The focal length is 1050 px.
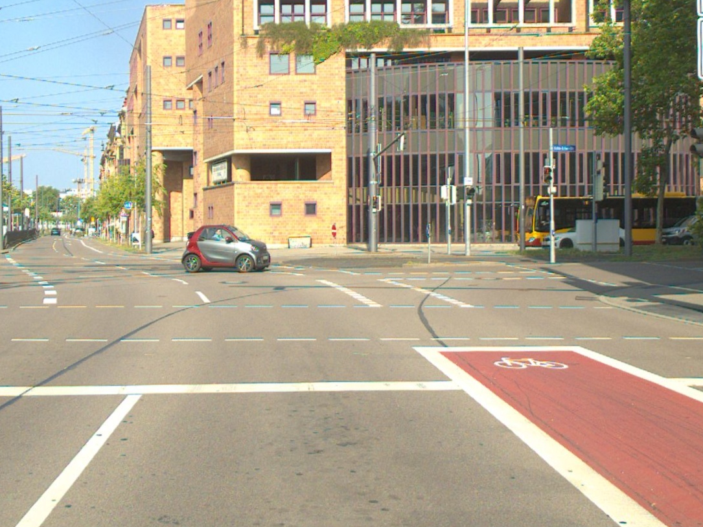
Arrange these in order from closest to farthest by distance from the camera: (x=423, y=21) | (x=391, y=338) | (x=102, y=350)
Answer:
1. (x=102, y=350)
2. (x=391, y=338)
3. (x=423, y=21)

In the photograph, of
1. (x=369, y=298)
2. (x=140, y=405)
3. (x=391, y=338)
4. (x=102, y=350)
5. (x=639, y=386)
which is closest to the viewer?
(x=140, y=405)

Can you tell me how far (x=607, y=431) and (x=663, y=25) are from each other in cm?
3202

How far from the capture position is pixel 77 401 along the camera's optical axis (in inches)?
351

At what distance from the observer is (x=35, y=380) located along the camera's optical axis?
10061 millimetres

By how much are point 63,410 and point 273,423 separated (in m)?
1.81

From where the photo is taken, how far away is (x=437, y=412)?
8.71 m

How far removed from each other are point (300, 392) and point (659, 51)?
3497 centimetres

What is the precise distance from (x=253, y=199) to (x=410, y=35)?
15288mm

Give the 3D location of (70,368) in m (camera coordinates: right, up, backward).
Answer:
(-2.98, -1.06, -11.02)

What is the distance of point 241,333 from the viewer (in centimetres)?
1463

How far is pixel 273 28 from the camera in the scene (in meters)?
71.6

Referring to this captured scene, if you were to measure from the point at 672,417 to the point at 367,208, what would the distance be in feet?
219

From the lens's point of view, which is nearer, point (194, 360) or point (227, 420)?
point (227, 420)

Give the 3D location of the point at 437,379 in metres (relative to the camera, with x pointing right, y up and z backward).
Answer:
(0.84, -1.09, -10.44)

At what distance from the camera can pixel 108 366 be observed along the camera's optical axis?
11066mm

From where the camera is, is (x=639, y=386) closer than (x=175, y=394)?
No

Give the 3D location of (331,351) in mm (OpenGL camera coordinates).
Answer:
(-248, -1006, -12575)

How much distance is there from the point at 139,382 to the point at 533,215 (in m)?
48.8

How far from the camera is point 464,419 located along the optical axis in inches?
327

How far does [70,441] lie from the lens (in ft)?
23.8

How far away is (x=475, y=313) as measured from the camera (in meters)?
18.8
